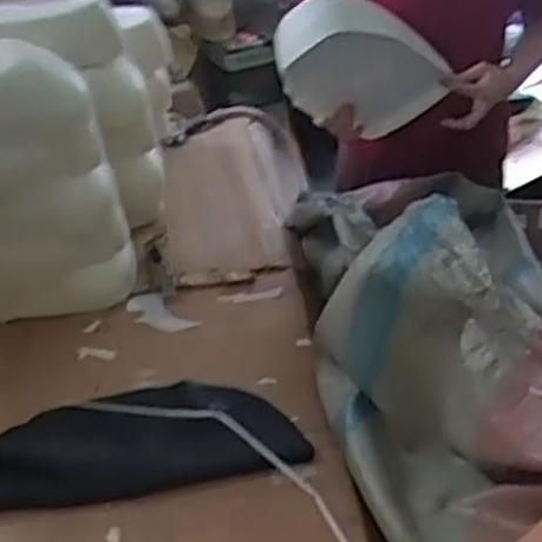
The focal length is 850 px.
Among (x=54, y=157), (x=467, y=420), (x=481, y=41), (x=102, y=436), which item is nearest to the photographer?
(x=467, y=420)

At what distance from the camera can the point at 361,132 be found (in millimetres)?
1477

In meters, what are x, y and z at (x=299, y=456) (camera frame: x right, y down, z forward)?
(0.036, 0.234, 1.055)

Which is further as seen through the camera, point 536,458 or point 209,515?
point 209,515

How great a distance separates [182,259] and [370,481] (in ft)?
2.028

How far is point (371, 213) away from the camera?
1478mm

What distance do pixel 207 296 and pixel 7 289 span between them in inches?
12.38

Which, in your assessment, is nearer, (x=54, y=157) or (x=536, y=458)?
(x=536, y=458)

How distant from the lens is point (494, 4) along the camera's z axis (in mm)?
1545

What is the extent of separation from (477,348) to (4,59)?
0.763 metres

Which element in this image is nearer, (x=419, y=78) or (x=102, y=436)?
(x=102, y=436)

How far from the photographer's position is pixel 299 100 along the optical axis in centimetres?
132.7

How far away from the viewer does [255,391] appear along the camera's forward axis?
3.879 ft

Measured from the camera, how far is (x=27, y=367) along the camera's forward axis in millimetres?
1234

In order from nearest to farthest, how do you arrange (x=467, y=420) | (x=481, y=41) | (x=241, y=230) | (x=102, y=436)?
(x=467, y=420)
(x=102, y=436)
(x=481, y=41)
(x=241, y=230)

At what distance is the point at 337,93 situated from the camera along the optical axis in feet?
4.448

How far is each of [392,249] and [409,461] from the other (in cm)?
26.5

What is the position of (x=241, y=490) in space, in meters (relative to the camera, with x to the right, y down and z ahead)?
(-0.036, 0.262, 0.998)

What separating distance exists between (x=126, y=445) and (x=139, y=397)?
0.110 metres

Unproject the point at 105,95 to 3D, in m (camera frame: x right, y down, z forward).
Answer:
(-0.248, -0.263, 1.328)

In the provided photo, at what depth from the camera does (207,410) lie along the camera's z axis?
3.619 feet

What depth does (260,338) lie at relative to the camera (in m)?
1.316

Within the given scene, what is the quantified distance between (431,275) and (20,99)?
0.639 metres
